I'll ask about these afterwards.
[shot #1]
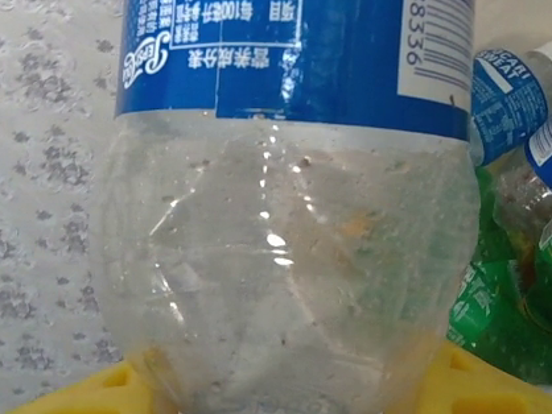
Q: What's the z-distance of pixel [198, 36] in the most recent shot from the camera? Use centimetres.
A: About 7.1 cm
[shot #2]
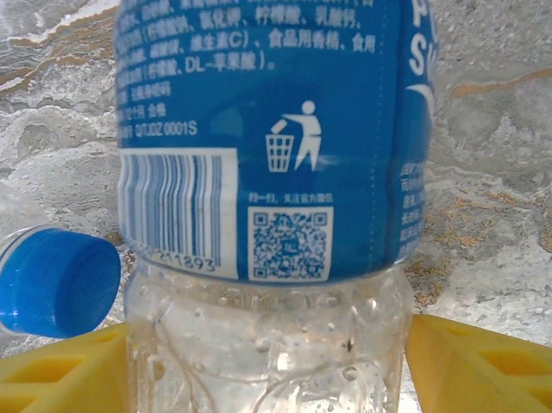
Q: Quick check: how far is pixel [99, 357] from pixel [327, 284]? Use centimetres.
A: About 5.0 cm
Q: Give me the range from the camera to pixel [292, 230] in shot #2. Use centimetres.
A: About 5.7 cm
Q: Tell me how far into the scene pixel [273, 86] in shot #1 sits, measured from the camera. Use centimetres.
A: About 6.9 cm
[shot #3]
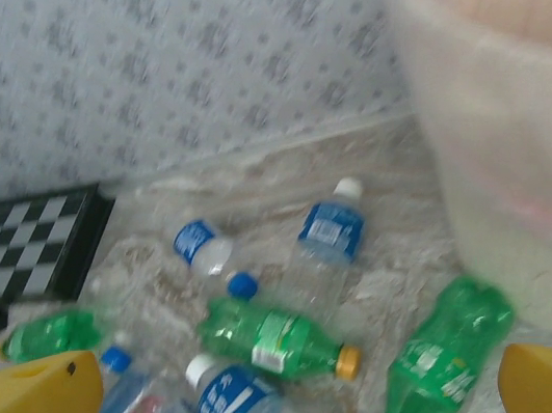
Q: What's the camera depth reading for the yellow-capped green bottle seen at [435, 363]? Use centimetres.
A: About 30.3 cm
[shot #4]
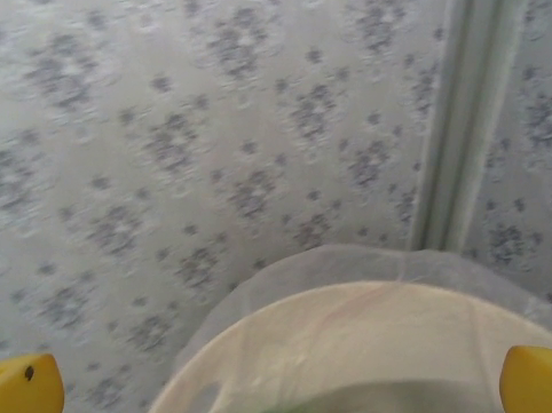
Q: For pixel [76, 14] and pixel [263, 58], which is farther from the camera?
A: Pixel [263, 58]
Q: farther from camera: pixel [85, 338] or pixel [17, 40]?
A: Pixel [85, 338]
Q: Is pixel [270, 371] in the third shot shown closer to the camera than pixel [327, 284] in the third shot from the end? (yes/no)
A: No
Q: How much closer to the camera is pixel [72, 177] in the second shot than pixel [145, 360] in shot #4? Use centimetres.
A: 32.4 cm
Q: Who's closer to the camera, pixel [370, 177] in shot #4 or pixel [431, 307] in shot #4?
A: Pixel [431, 307] in shot #4
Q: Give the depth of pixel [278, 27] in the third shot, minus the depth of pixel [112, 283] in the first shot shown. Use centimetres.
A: 40.9 cm
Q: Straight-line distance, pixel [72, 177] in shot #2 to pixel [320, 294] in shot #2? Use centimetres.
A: About 10.7 cm
